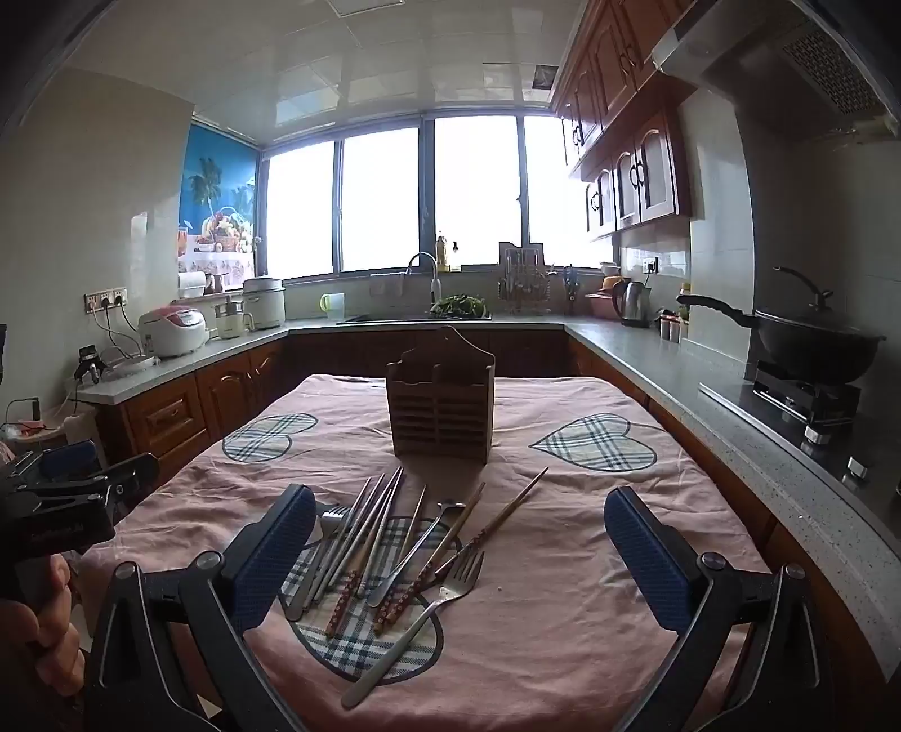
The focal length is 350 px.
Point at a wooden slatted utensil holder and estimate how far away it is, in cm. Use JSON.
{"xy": [439, 410], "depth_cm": 43.8}
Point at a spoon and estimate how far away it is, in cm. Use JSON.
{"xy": [445, 507], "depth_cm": 38.0}
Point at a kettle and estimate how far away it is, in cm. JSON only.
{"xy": [630, 295], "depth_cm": 146.9}
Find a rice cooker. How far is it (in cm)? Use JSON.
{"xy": [264, 293], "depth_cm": 170.0}
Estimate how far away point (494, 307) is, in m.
2.014
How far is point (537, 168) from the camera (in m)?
1.987
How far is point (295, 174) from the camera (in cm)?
210.5
